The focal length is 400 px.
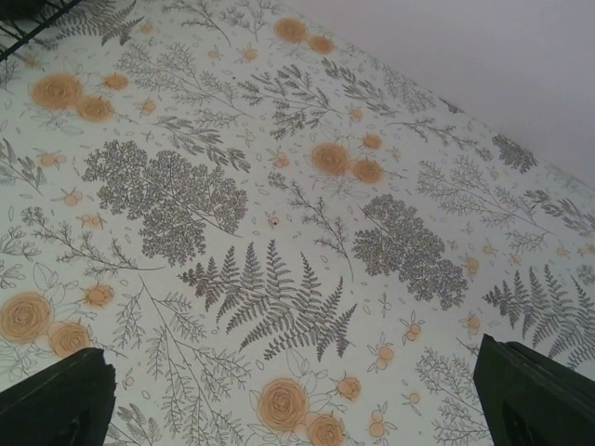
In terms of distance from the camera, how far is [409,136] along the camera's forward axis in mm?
449

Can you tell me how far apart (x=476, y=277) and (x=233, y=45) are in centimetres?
36.2

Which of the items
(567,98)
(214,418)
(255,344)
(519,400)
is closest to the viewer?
(519,400)

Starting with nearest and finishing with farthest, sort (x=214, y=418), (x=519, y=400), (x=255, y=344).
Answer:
(x=519, y=400)
(x=214, y=418)
(x=255, y=344)

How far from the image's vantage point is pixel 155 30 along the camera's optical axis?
442 mm

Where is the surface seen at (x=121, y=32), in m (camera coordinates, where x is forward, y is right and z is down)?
(0.433, -0.192, -0.209)

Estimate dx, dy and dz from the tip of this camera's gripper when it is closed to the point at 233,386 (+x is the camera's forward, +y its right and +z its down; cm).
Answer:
(22.1, -5.2, 9.5)

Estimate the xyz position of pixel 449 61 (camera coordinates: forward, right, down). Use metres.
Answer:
(0.441, 0.168, -0.178)

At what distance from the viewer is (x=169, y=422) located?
0.298 metres

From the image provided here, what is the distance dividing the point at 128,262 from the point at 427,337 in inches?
10.72

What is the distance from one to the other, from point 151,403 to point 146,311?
0.071 meters

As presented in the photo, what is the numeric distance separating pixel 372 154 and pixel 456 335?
0.656 ft

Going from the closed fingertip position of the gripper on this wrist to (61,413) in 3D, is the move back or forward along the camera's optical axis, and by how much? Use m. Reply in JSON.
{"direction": "back", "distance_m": 0.018}

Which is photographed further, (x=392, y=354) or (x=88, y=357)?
(x=392, y=354)

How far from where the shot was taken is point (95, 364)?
8.9cm

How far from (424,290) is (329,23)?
334 mm

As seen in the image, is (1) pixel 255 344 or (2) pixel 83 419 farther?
(1) pixel 255 344

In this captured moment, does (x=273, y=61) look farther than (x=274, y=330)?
Yes

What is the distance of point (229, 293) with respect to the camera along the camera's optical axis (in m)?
0.345

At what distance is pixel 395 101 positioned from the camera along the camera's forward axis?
0.465 m

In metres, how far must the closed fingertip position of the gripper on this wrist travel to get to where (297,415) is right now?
0.252

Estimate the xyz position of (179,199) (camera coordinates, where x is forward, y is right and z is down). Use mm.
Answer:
(370, -109, -22)

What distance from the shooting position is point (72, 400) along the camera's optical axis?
3.14 inches

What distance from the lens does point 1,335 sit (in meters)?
0.300

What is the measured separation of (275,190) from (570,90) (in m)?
0.310

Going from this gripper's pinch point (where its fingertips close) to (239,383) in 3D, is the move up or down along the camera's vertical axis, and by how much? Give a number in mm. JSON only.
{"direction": "down", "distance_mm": 94}

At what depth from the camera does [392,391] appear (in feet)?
1.107
